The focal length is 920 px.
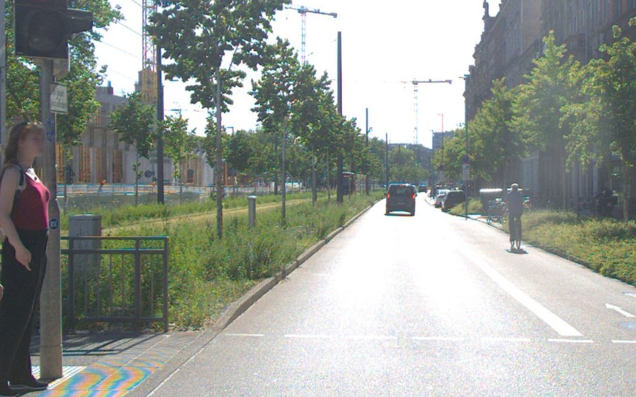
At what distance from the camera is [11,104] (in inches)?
2636

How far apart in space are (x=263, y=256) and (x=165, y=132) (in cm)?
3348

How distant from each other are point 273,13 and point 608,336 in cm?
963

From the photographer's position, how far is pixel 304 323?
10.6 m

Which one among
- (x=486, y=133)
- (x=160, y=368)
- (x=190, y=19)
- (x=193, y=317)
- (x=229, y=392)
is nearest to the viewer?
(x=229, y=392)

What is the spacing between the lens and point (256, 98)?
89.0 feet

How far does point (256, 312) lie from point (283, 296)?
1.70m

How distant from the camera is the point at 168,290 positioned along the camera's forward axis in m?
9.91

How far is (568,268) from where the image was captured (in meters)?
19.1

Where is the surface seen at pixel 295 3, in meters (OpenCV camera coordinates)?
(-0.42, -3.50, 17.43)

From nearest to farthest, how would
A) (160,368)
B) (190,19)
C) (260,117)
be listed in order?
(160,368), (190,19), (260,117)

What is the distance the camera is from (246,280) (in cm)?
1323

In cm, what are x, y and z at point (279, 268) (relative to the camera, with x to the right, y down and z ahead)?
(-62, 110, 1527)

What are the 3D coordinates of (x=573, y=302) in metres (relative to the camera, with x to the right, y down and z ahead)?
(3.65, 1.43, 12.86)

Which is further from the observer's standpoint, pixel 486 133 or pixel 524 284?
pixel 486 133

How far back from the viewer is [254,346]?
905 centimetres

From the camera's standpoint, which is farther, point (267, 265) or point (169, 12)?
point (169, 12)

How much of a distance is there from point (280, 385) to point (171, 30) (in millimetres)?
10124

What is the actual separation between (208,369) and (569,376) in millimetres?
3043

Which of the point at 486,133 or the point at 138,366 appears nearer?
the point at 138,366

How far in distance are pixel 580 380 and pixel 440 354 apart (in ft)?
5.43

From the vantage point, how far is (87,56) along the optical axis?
218ft

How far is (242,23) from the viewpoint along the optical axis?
59.2 ft
